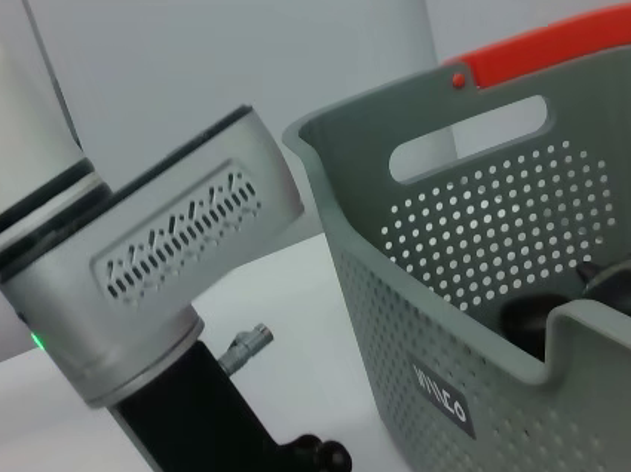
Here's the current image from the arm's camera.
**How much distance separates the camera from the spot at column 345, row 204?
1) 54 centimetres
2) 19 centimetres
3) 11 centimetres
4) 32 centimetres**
1

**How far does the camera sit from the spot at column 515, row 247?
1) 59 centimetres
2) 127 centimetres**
1

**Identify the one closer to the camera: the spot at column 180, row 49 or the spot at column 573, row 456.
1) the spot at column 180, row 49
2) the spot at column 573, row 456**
2

